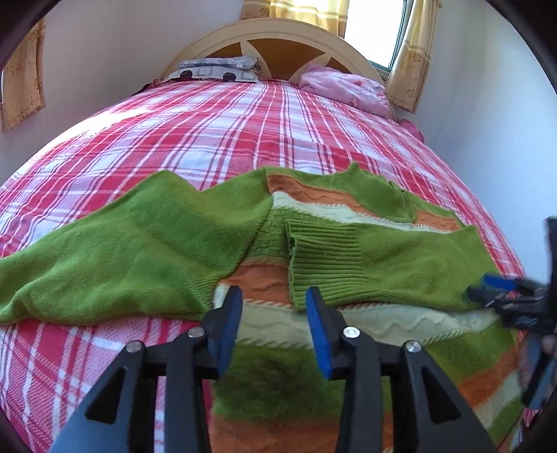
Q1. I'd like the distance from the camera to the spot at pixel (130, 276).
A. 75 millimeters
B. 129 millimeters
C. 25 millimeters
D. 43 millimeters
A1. B

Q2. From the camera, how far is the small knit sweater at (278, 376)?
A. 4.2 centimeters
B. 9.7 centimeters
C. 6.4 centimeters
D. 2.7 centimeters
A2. B

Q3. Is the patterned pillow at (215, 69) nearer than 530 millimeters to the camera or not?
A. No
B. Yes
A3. A

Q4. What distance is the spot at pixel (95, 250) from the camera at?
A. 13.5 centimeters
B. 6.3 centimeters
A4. A

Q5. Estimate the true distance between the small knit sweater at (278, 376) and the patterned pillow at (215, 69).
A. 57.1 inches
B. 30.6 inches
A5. A

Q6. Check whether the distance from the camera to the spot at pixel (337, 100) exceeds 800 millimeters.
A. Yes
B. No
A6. A

